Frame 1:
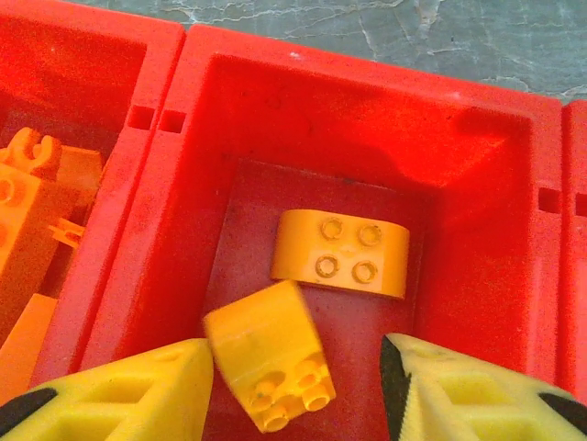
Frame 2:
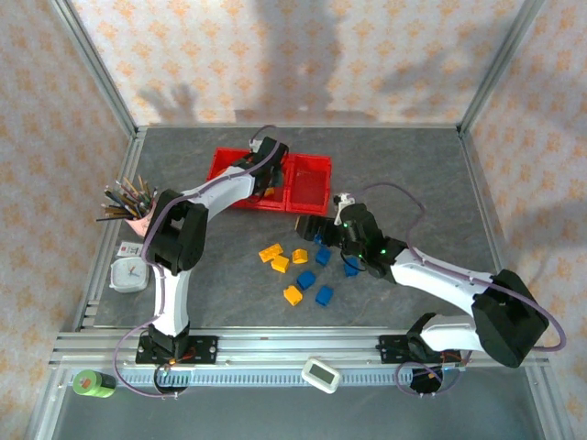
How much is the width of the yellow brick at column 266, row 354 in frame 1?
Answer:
The real width of the yellow brick at column 266, row 354 in frame 1 is roughly 0.033 metres.
